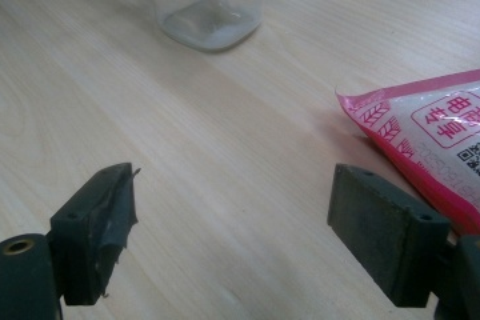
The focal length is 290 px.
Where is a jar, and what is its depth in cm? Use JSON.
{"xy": [210, 24], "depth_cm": 23.1}
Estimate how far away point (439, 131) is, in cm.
12.9
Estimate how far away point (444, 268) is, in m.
0.062
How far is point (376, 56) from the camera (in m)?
0.212
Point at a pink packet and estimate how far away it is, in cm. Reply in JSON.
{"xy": [422, 118], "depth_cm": 13.5}
